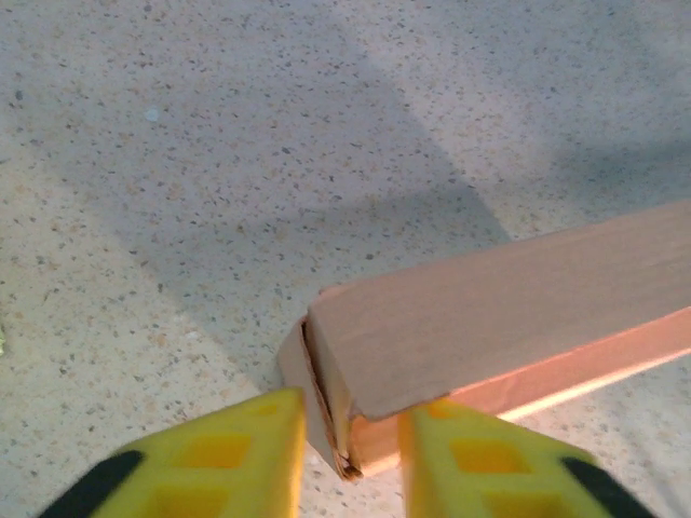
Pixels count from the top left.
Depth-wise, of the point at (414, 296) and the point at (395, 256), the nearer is the point at (414, 296).
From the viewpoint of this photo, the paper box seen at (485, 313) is 9.9 cm away.
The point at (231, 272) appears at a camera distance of 20.6 cm.
